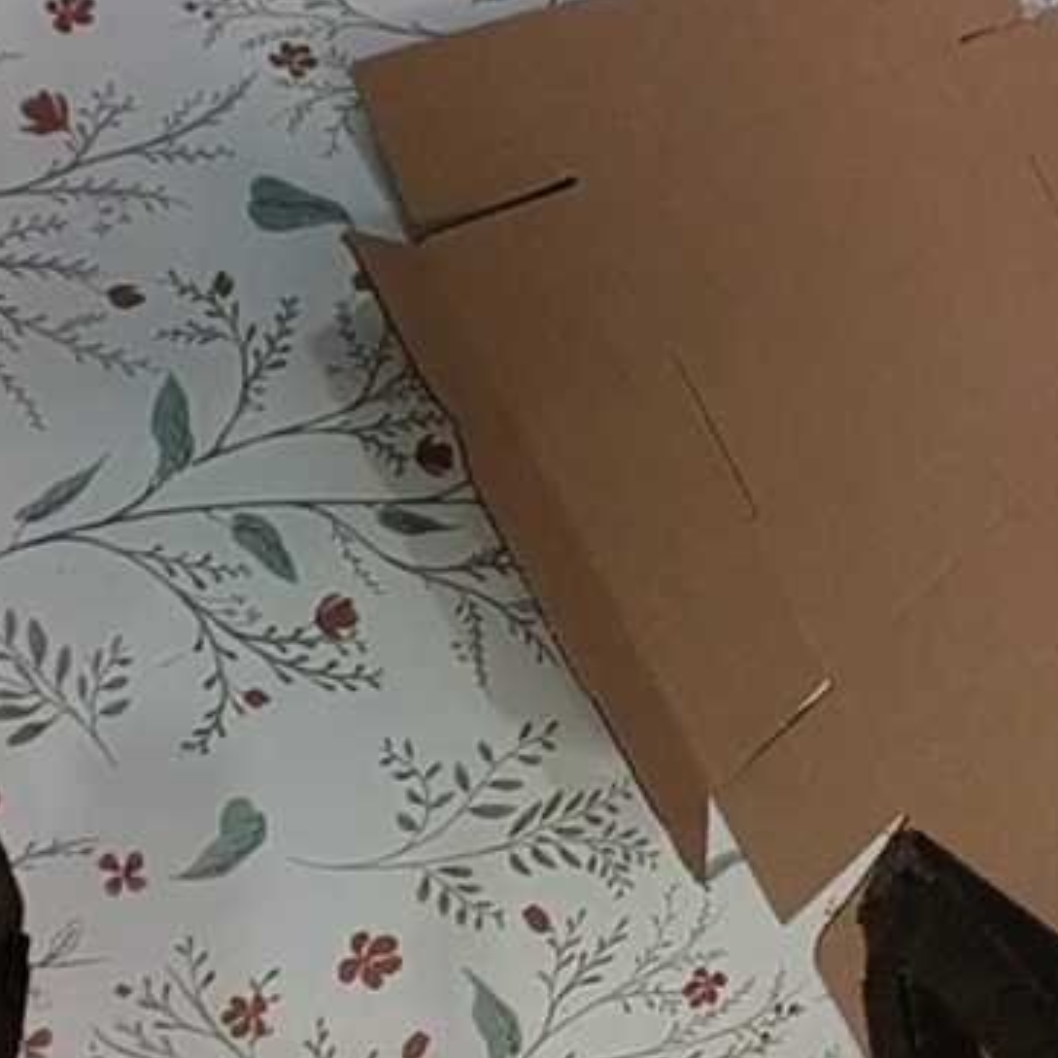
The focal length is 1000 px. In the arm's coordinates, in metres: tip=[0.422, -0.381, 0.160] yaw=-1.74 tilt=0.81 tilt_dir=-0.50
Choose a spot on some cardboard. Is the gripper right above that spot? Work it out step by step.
Cardboard: pixel (802, 278)
Going straight down, the gripper lands at: (242, 787)
Error right in the picture ≈ 0.191 m
Error up in the picture ≈ 0.167 m
Picture right, in the arm's axes = (cos(yaw), sin(yaw)) = (cos(-1.74), sin(-1.74)) = (-0.168, -0.986)
Picture up, in the arm's axes = (-sin(yaw), cos(yaw)) = (0.986, -0.168)
Move = error right × picture right + error up × picture up = 0.191 × (-0.168, -0.986) + 0.167 × (0.986, -0.168) = (0.133, -0.216) m
Goal = tip + move = (0.422, -0.381) + (0.133, -0.216) = (0.555, -0.597) m
Distance to move = √(0.133² + (-0.216)²) = 0.254 m
Lined up (within 0.02 m)? 0.254 ≥ 0.02, so no
